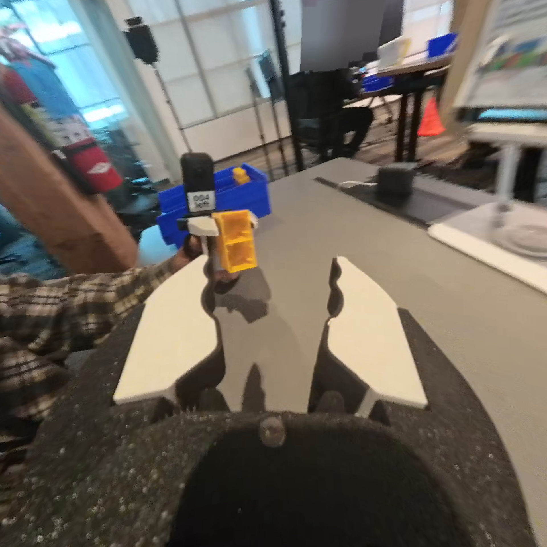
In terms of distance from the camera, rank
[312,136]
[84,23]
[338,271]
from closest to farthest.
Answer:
[338,271] → [312,136] → [84,23]

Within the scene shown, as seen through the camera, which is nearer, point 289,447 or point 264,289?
point 289,447

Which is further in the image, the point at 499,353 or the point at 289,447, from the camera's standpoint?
the point at 499,353

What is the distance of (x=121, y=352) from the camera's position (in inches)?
2.76

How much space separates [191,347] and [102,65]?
202.65 inches

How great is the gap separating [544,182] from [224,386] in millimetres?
1883

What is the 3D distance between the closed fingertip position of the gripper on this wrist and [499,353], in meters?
0.27

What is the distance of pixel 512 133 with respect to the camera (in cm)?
27.4

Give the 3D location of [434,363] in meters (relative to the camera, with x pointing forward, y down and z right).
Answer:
(0.069, 0.027, 0.048)

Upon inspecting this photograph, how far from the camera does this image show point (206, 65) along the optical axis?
4042mm

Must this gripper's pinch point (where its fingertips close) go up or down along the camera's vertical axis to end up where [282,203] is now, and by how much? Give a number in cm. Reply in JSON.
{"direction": "up", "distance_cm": 19.3}

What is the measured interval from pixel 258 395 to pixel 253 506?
9.84 inches

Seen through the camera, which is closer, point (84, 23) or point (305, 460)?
point (305, 460)

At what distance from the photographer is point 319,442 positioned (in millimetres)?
48

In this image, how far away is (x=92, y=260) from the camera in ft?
2.53

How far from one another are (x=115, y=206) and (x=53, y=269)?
1156 millimetres

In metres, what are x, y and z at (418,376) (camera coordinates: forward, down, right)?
(0.065, 0.029, 0.041)

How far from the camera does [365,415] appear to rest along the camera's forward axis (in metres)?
0.06

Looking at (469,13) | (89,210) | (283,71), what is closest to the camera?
(469,13)

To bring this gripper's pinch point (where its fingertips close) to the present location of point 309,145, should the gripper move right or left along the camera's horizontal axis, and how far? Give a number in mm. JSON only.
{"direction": "right", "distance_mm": 392}

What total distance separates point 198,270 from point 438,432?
0.328 ft

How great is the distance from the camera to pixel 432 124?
308.3 cm

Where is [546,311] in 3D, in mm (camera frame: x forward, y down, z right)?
(262, 43, 312)

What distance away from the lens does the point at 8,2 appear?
2.86m

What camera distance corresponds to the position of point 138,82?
11.870ft

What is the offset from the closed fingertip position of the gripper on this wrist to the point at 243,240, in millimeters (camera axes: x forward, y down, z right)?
(108, -27, -33)

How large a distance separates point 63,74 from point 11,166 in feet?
14.64
